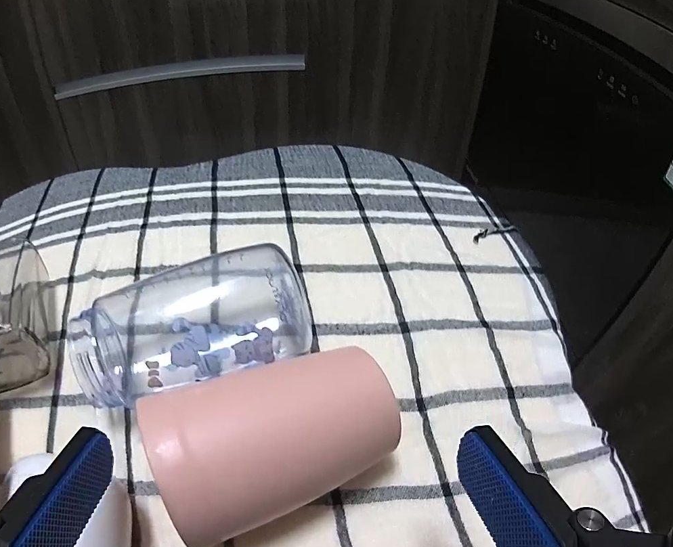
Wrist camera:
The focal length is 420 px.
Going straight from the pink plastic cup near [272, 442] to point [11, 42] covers 102.9 cm.
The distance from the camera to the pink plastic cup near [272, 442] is 14.6 cm.
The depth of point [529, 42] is 63.0 cm.
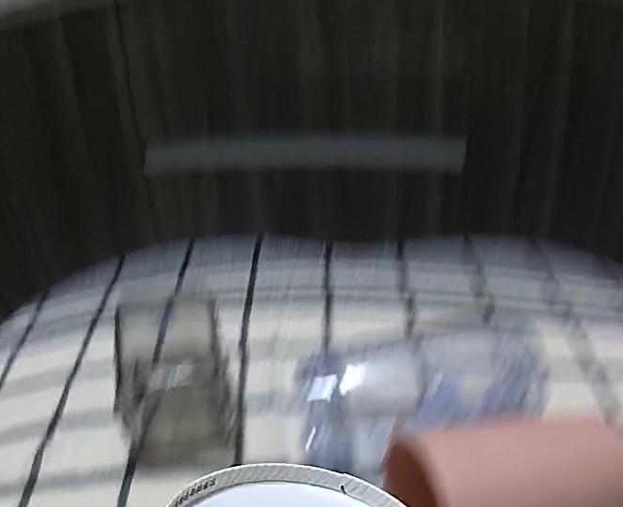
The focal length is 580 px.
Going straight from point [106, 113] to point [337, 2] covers 46.4 cm.
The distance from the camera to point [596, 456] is 21.1 cm.
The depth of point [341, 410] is 25.5 cm.
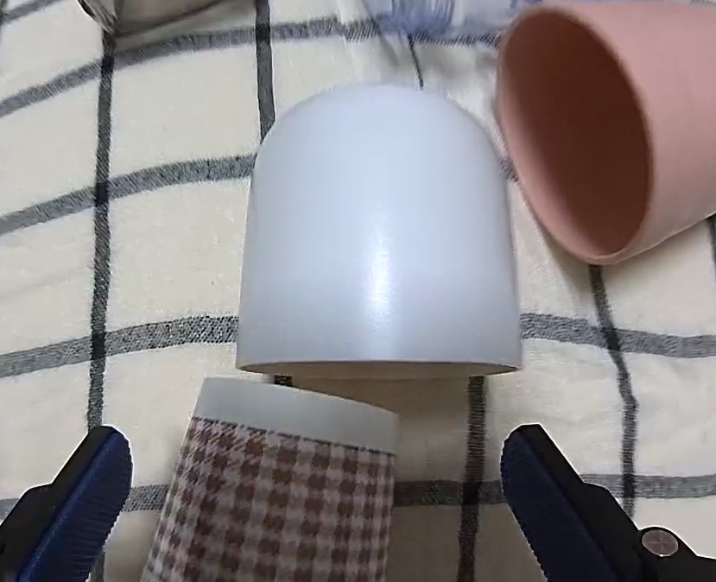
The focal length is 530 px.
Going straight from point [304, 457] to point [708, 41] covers 14.2 cm.
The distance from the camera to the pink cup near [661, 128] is 9.9 cm.
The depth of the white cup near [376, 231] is 10.0 cm.
